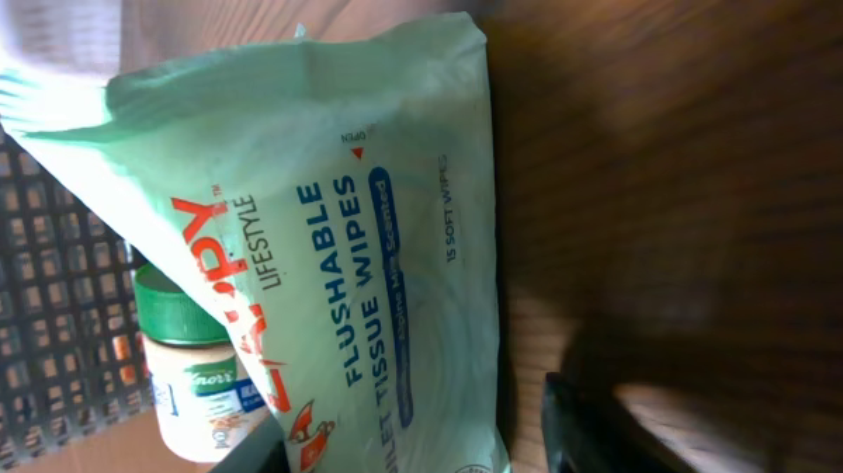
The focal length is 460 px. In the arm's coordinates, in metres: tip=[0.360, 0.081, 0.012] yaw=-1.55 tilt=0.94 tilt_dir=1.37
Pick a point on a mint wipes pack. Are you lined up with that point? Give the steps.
Mint wipes pack: at (281, 162)
Where the gripper would land if lowered straight down: (421, 417)
Gap right in the image ≈ -0.002 m
Gap up in the image ≈ 0.053 m
Image right, in the arm's axes = (cos(yaw), sin(yaw)) = (cos(-1.55), sin(-1.55)) = (0.021, -1.000)
Image up, in the arm's axes = (-sin(yaw), cos(yaw)) = (1.000, 0.021)
Move = gap right · image right + gap up · image up = -0.002 · (0.021, -1.000) + 0.053 · (1.000, 0.021) = (0.053, 0.003) m
New position = tip + move = (0.360, 0.081) + (0.053, 0.003) = (0.413, 0.084) m
Length of the move = √(0.053² + 0.003²) = 0.053 m
Lined up (within 0.02 m)? 0.053 ≥ 0.02, so no
